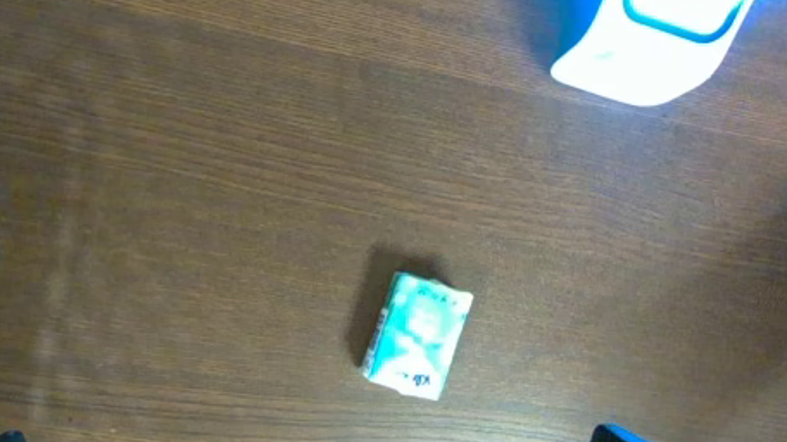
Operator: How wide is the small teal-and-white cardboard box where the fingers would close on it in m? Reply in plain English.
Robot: The real width of the small teal-and-white cardboard box is roughly 0.05 metres.
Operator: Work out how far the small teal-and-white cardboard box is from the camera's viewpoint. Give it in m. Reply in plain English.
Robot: As far as I can tell, the small teal-and-white cardboard box is 0.37 metres from the camera.
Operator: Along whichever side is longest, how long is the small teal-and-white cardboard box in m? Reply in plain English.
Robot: The span of the small teal-and-white cardboard box along its longest direction is 0.08 metres.
